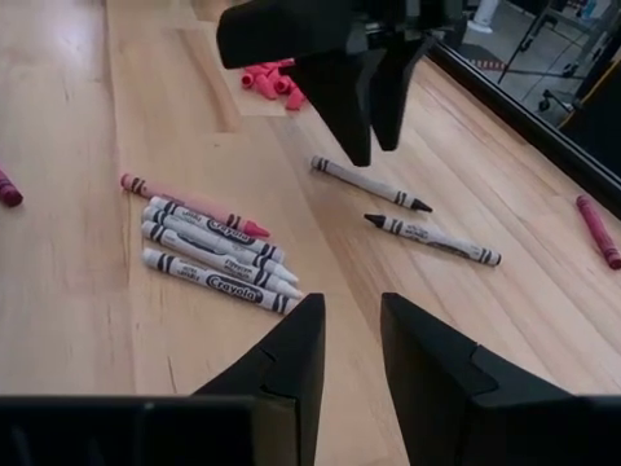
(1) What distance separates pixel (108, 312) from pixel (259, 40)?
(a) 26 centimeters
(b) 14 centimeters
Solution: (b)
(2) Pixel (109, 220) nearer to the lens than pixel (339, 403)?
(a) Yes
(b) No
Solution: (b)
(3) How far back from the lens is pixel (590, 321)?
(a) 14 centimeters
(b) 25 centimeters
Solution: (b)
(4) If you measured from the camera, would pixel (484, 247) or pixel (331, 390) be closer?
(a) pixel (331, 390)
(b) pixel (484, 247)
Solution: (a)
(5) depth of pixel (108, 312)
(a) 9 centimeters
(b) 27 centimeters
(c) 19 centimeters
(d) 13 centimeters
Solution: (c)
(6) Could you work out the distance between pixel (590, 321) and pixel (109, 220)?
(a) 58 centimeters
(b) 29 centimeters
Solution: (b)
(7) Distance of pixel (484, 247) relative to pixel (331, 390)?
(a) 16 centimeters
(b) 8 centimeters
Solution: (a)
